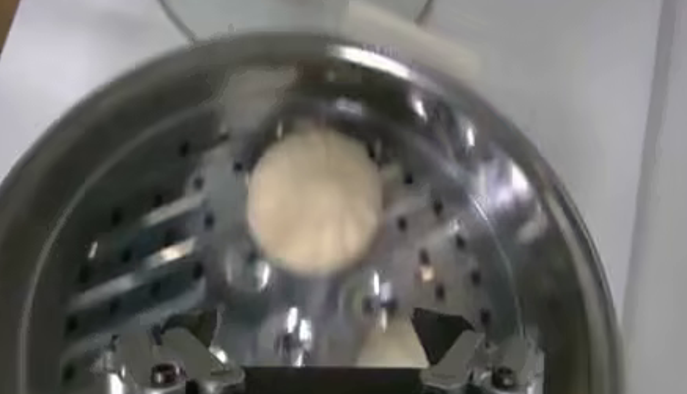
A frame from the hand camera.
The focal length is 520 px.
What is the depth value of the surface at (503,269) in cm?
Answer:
31 cm
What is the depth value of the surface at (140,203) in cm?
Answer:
28 cm
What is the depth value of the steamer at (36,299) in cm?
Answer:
25 cm
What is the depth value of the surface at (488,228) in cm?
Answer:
31 cm
